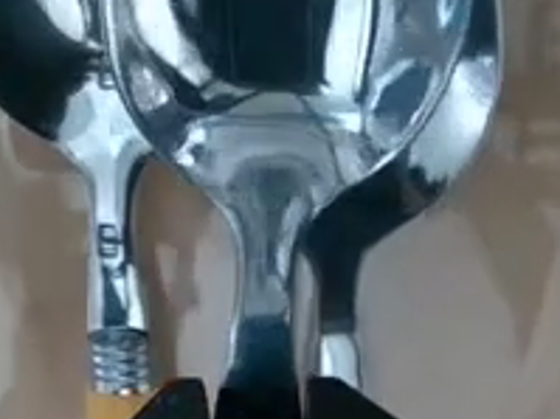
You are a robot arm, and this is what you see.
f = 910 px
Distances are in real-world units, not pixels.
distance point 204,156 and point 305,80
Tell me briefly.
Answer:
roughly 1.4 centimeters
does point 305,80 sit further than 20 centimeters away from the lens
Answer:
nope
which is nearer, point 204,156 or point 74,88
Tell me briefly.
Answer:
It looks like point 204,156 is nearer.
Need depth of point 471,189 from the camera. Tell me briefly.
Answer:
14.9 centimeters or so.
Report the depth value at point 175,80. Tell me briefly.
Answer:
Approximately 10.4 centimeters.
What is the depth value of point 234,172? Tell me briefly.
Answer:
It's roughly 10.4 centimeters from the lens.
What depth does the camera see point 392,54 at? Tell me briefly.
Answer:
It's roughly 10.4 centimeters from the lens.
